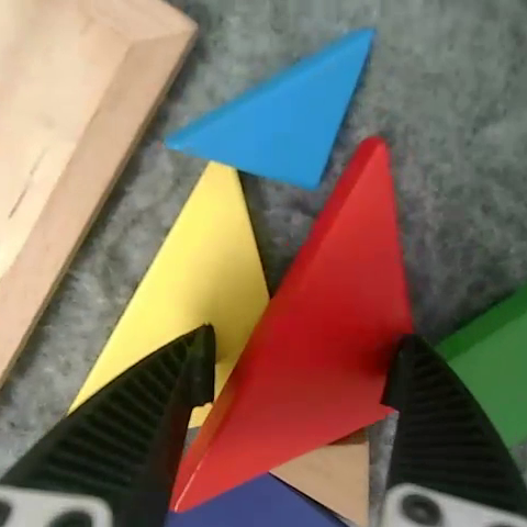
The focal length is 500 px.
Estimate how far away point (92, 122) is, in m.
0.10
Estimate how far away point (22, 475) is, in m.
0.08
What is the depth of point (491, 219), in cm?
11.8
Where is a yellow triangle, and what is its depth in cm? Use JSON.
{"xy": [187, 309], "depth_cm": 12.2}
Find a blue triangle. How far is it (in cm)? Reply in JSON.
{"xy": [284, 110], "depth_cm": 10.3}
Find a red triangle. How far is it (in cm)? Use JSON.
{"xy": [320, 329], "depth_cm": 11.2}
